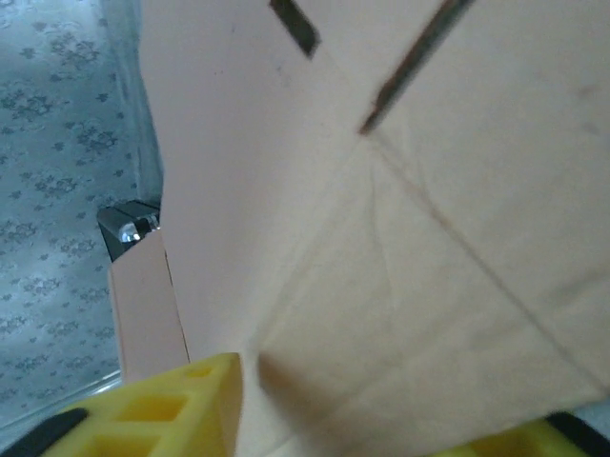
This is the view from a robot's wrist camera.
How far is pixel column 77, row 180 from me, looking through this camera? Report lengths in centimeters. 53 cm.
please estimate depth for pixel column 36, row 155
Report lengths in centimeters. 48 cm.
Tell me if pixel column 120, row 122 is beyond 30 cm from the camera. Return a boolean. True
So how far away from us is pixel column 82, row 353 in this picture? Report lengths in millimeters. 728 mm.
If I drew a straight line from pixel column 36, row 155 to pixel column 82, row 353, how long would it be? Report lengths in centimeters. 43 cm.
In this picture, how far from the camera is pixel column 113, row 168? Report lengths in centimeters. 55 cm.
